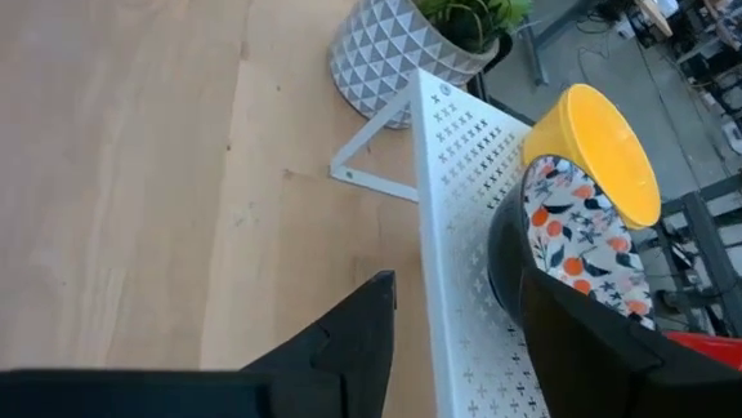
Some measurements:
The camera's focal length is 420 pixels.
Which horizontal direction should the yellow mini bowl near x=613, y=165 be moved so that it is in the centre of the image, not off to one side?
Left.

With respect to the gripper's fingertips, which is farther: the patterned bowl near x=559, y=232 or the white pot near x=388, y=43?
The white pot.

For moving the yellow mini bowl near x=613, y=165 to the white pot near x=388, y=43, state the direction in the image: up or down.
Up.

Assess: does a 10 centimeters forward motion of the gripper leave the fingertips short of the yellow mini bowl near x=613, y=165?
Yes.

